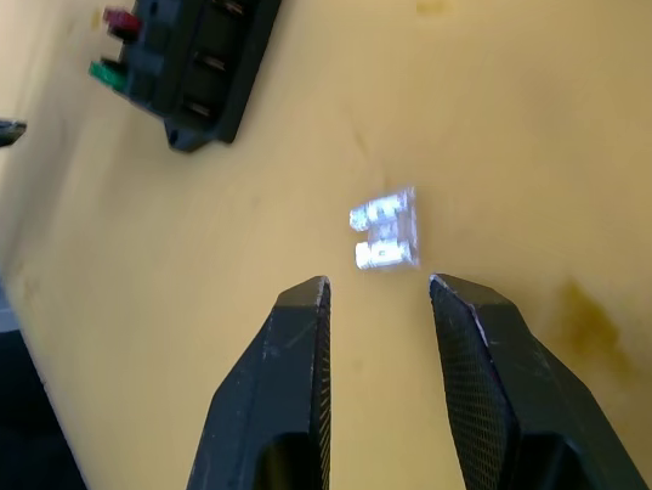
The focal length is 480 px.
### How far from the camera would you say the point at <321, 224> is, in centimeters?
13.2 centimeters.

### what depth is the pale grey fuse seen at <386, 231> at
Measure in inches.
4.5 inches.

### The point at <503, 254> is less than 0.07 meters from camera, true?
No.

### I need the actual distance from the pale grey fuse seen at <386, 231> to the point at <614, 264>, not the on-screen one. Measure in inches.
1.9 inches.

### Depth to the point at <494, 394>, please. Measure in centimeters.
6.3 centimeters.

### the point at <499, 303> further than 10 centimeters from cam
No.

